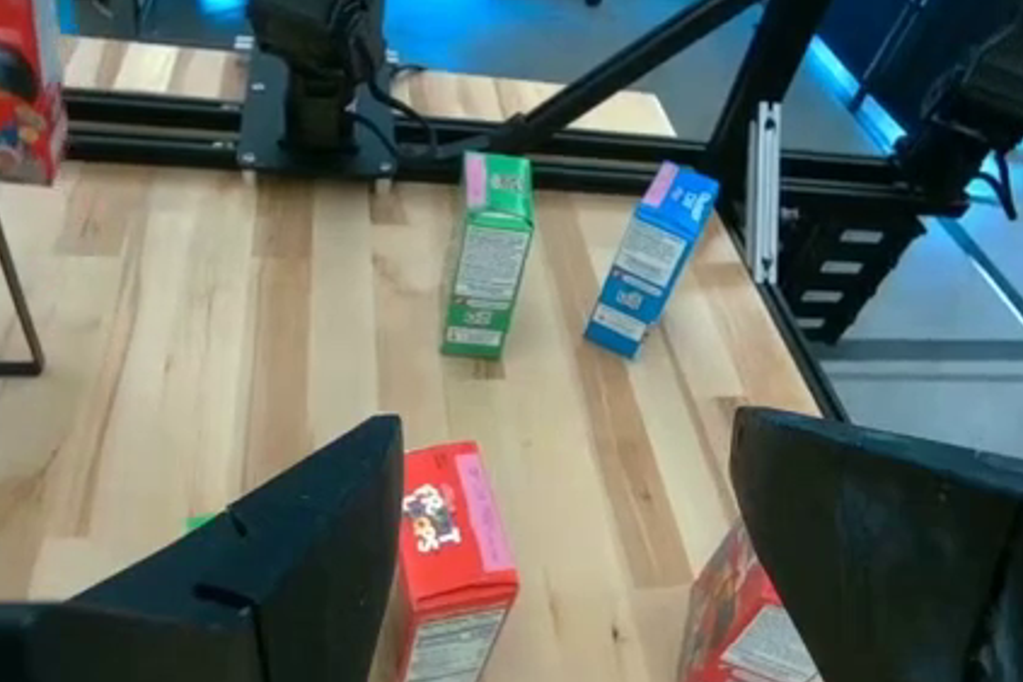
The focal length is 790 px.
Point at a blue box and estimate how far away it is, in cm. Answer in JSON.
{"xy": [671, 216], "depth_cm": 50.6}
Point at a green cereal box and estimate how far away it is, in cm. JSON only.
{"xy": [494, 235], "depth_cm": 46.8}
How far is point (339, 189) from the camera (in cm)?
65.8
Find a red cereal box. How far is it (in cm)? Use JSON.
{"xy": [746, 666], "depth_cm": 36.7}
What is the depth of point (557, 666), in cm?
41.2
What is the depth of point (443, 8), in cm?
316.3
